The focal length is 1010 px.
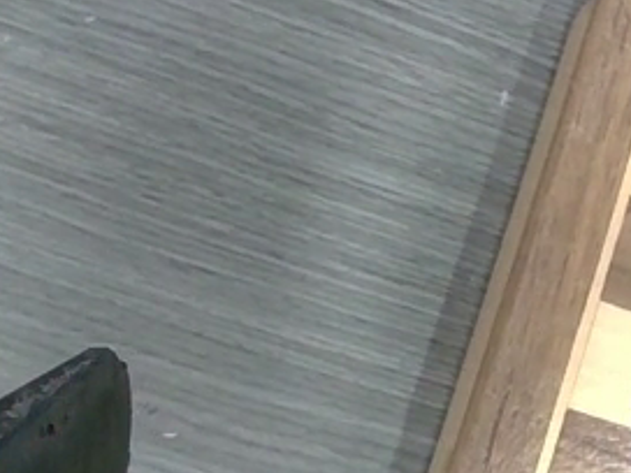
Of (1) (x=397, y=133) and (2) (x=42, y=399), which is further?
(1) (x=397, y=133)

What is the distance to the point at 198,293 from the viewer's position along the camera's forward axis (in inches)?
10.94

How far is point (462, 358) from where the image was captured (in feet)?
0.919

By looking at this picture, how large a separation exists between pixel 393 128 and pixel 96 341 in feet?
0.330

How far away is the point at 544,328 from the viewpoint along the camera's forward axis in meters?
0.256

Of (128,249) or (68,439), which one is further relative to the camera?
(128,249)

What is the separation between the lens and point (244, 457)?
275 millimetres

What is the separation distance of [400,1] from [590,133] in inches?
2.67

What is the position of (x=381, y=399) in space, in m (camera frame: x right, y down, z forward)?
(0.019, 0.046, 0.278)

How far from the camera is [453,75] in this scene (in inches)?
11.29

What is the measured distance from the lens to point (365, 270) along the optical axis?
11.06 inches

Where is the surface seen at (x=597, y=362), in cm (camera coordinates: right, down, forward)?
(7.4, 3.3, 25.6)

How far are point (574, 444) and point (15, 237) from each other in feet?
0.519

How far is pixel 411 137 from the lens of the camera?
28.5 centimetres

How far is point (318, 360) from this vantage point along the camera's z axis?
0.278 m

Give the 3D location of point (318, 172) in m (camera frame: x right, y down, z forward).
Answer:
(0.002, -0.018, 0.282)

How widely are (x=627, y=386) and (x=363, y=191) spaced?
9.0 cm

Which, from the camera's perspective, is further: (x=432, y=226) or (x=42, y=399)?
(x=432, y=226)

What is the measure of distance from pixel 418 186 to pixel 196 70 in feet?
0.229

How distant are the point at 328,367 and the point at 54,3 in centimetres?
12.5

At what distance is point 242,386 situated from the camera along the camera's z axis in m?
0.276
